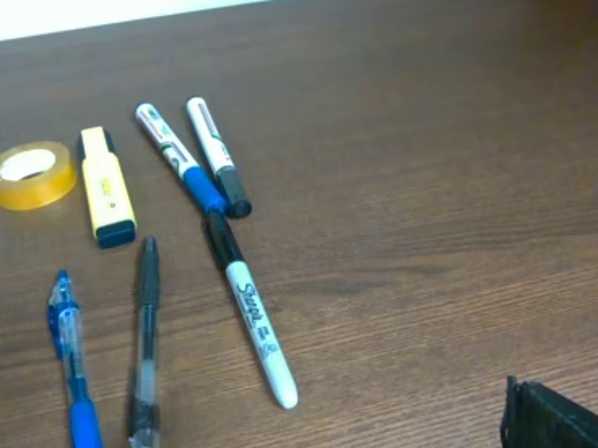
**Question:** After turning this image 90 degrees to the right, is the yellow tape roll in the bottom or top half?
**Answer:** top

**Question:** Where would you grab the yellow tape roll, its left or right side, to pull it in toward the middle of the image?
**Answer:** right

